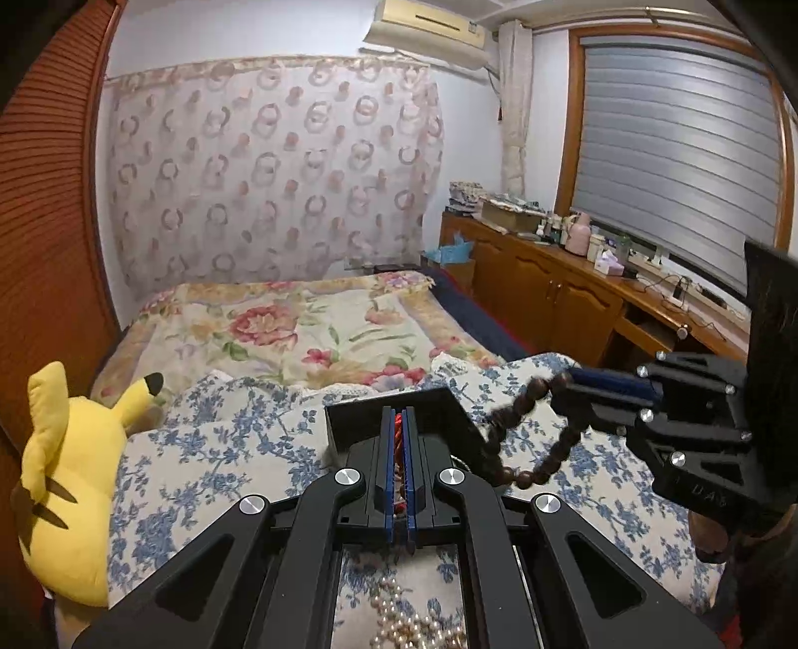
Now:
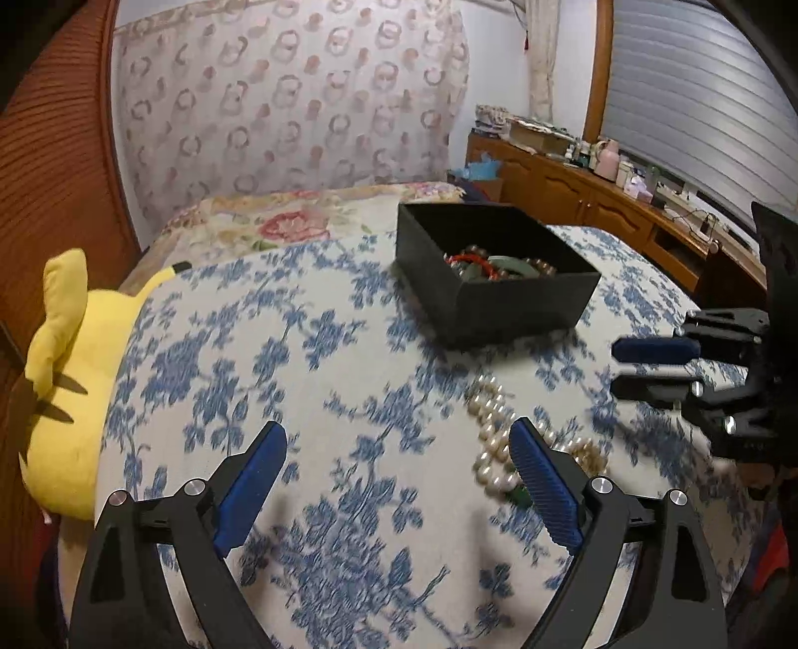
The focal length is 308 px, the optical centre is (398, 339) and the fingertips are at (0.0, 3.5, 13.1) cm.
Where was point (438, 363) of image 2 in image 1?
[352, 563]
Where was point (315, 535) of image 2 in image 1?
out of view
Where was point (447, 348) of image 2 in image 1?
[361, 549]
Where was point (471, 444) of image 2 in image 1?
[371, 626]
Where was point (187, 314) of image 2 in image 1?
[157, 484]
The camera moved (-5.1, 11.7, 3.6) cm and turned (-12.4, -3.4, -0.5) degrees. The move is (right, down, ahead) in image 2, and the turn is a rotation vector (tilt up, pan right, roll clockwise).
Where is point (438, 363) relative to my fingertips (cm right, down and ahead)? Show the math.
Same point in image 1: (352, 563)
Lens distortion: too large to triangulate
Estimated depth ≈ 19.8 cm
Right of the camera = (x - centre x) * depth / focal length = (438 - 398) * 19.8 / 308 = 2.6 cm
Down from the camera = (y - centre y) * depth / focal length = (363 - 339) * 19.8 / 308 = 1.5 cm
Offset = (right, down, depth) - fingertips = (2.6, 1.5, 19.8) - (0.0, 3.5, 13.1) = (2.6, -2.0, 6.7) cm
Between the fingers? no
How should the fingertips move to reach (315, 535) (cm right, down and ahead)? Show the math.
Same point in image 1: out of view, so can't triangulate
Estimated depth ≈ 11.7 cm
Right of the camera ≈ -3.8 cm
Down from the camera ≈ 9.0 cm
Offset = (right, down, depth) - fingertips = (-3.8, 9.0, 11.7) - (0.0, 3.5, 13.1) = (-3.8, 5.5, -1.4) cm
Between the fingers? no
